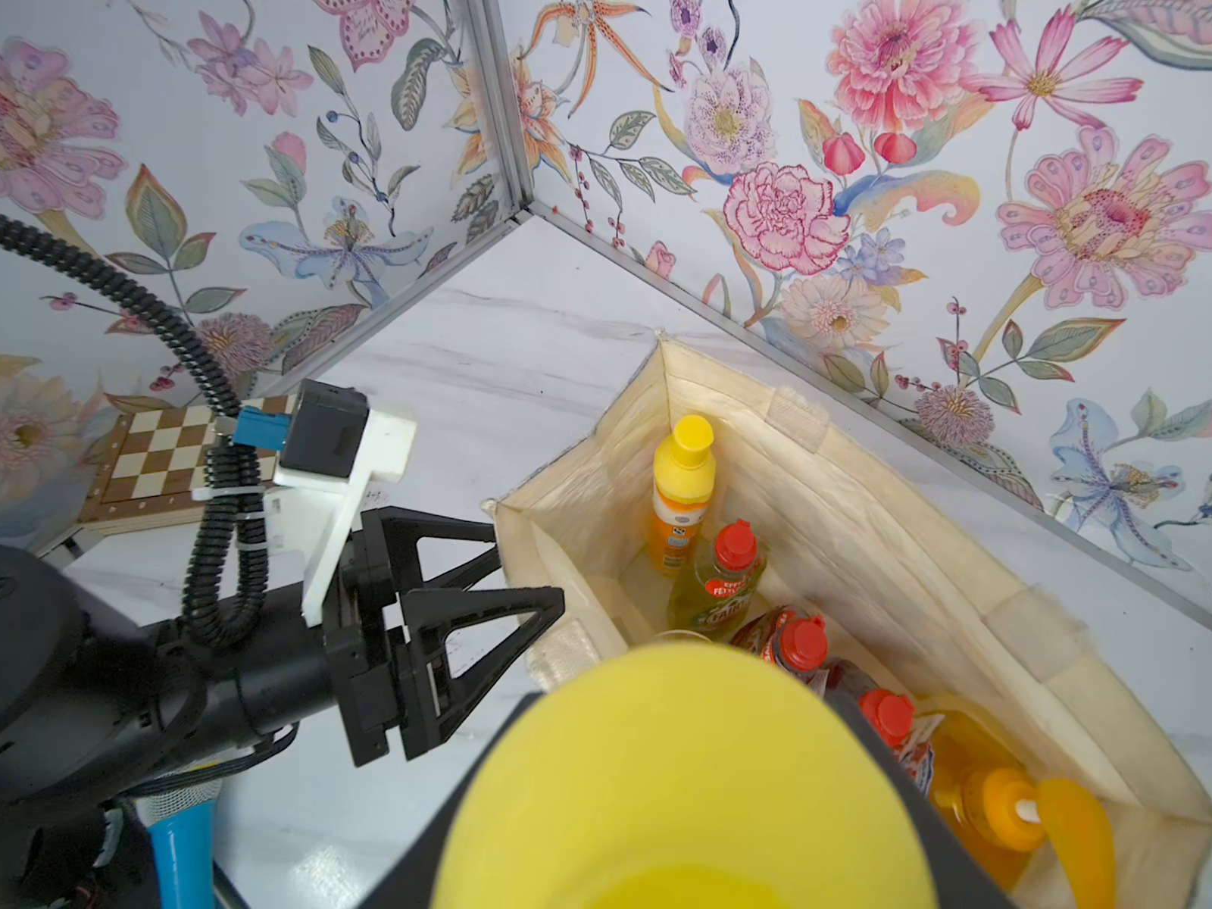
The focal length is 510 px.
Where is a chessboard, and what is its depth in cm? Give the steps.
Pixel: (151, 468)
Opposite edges: (137, 529), (157, 410)
Span in the image = sqrt((157 - 137)^2 + (529 - 410)^2) = 121 px
Physical span: about 12.4 cm
Depth = focal length * physical span / span in the image = 510 * 12.4 / 121 = 52.3 cm
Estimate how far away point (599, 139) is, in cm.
67.8
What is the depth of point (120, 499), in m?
0.508
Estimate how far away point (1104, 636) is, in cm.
55.4
